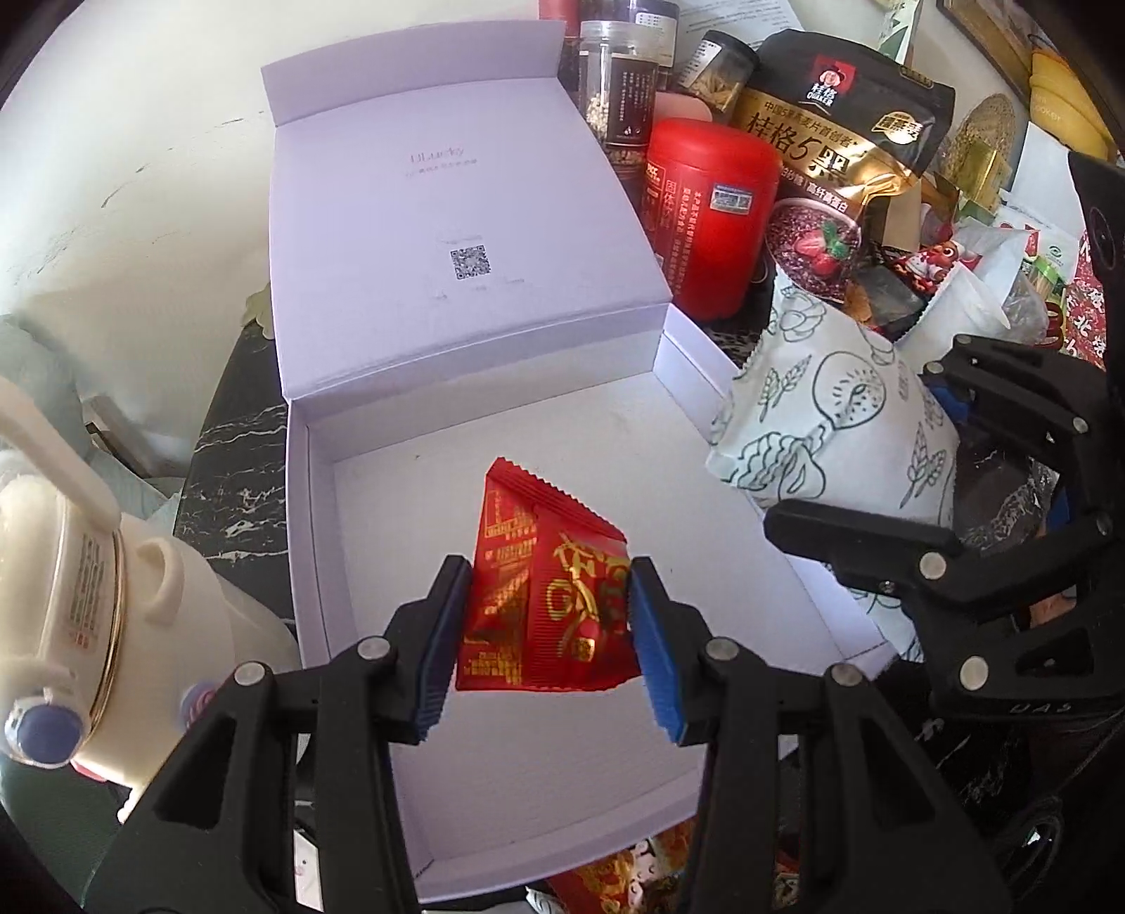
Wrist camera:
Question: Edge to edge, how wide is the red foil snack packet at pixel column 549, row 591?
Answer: 41 millimetres

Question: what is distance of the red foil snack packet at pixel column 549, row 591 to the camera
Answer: 104 millimetres

